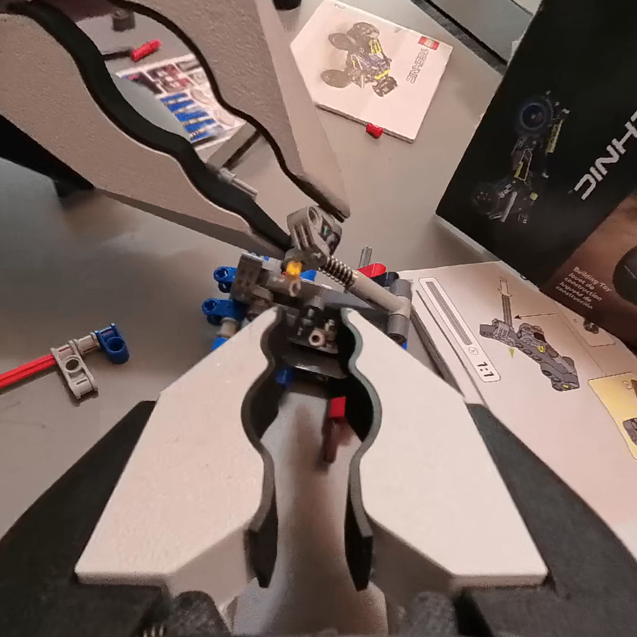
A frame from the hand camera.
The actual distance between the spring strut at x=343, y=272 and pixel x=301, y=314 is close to 19 mm.
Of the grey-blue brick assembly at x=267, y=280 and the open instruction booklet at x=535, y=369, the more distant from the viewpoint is the open instruction booklet.
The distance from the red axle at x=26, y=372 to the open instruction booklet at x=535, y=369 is 206 mm.
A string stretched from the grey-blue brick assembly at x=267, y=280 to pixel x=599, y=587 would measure 124 mm.
